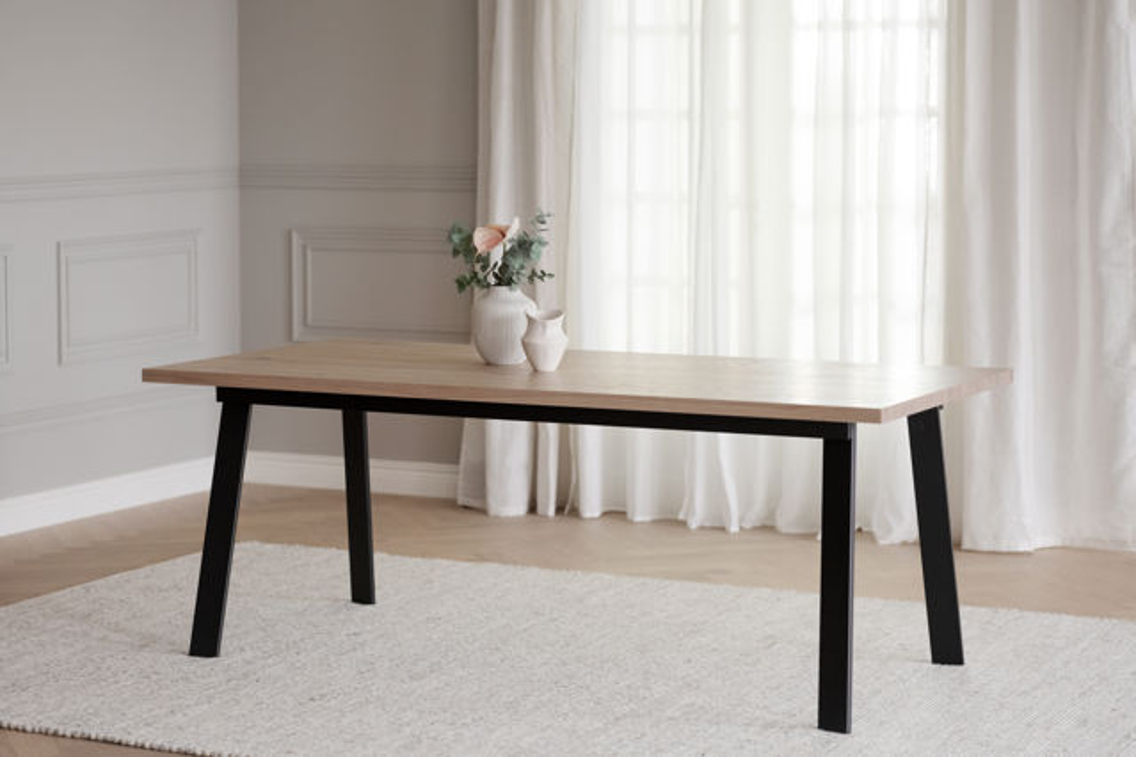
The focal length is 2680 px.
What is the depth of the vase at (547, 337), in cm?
681.6
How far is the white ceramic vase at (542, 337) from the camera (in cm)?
681.6
